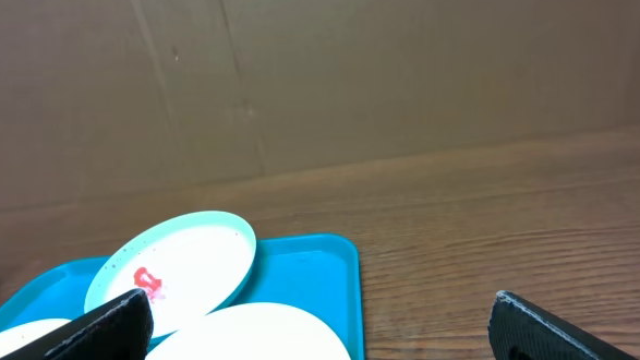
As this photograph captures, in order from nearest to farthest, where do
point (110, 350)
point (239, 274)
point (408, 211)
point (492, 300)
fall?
1. point (110, 350)
2. point (492, 300)
3. point (239, 274)
4. point (408, 211)

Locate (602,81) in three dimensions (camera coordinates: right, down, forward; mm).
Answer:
(432, -151, 537)

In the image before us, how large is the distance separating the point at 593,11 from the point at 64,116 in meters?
0.867

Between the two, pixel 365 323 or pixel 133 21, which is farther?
pixel 133 21

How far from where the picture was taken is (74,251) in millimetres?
518

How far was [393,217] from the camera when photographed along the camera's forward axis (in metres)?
0.453

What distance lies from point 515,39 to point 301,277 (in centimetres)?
46.2

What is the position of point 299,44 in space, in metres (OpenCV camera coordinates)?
(-0.032, -0.210, 0.547)

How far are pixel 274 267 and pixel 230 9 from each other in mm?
391

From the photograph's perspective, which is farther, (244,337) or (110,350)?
(244,337)

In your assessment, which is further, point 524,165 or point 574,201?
point 524,165

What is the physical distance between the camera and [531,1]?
0.497 meters

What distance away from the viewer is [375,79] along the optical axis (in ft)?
1.843

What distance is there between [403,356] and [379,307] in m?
0.054

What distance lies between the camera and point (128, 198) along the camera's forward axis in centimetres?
66.8

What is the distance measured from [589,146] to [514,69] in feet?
0.524

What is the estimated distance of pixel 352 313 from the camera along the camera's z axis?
1.043 feet

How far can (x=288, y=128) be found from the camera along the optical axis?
1.998 feet

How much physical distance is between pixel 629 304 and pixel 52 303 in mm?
579

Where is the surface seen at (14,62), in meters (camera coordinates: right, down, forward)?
(-0.520, -0.200, 0.595)

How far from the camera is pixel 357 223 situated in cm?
45.4

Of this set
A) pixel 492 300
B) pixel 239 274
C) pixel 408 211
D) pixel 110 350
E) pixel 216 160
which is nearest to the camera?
pixel 110 350

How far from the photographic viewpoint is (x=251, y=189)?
23.79 inches
